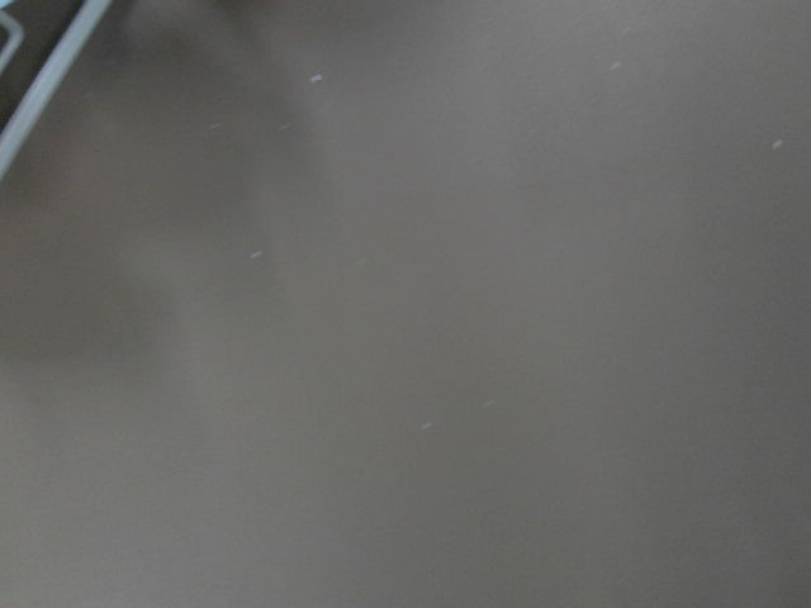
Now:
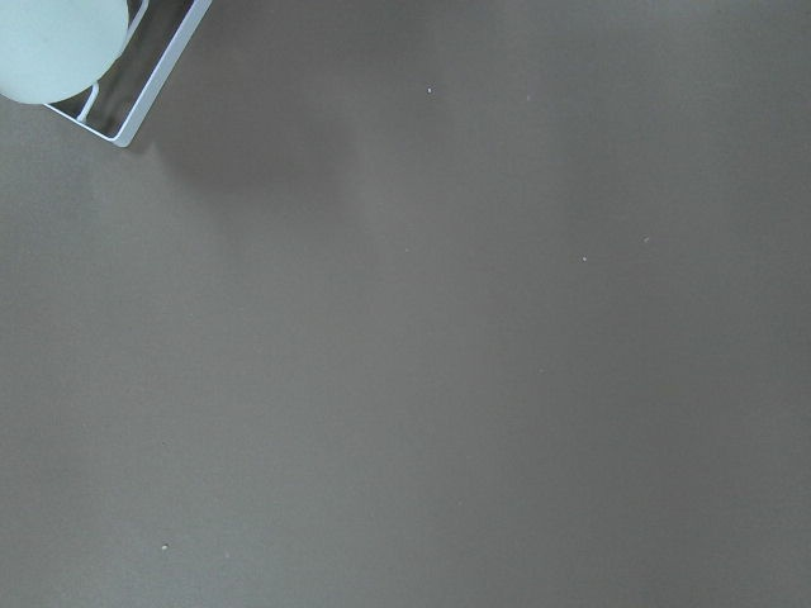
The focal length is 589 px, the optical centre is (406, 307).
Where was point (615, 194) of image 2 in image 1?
[459, 355]
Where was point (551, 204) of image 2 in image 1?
[394, 367]
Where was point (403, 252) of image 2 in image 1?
[237, 422]
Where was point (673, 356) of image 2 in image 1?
[521, 520]
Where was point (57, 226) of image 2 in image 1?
out of view
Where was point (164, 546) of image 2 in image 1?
out of view
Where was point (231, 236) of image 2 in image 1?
[45, 410]
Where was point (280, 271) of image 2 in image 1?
[101, 447]
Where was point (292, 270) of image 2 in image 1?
[114, 446]
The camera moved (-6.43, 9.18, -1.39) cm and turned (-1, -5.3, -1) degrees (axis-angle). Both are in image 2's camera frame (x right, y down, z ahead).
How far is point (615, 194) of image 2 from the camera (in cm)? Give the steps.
Match in image 1: (459, 355)
Lens distortion: small
Without the rotation = (459, 355) rotated by (1, 5.3, 1) degrees = (514, 347)
Disparity in y = 347 - 194 = 153 px
Pixels from centre = 347 - 307 = 40 px
Depth = (focal length · move down - pixels from centre · move ahead) / disparity = (589 · 9.18 - 40 · (-1.39)) / 153 = (5407.02 - (-55.6)) / 153 = 5462.62 / 153 = 35.7 cm
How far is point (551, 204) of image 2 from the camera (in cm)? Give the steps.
Match in image 1: (394, 367)
Lens distortion: small
Without the rotation = (394, 367) rotated by (1, 5.3, 1) degrees = (448, 357)
Disparity in y = 357 - 204 = 153 px
Pixels from centre = 357 - 307 = 50 px
Depth = (focal length · move down - pixels from centre · move ahead) / disparity = (589 · 9.18 - 50 · (-1.39)) / 153 = (5407.02 - (-69.5)) / 153 = 5476.52 / 153 = 35.8 cm
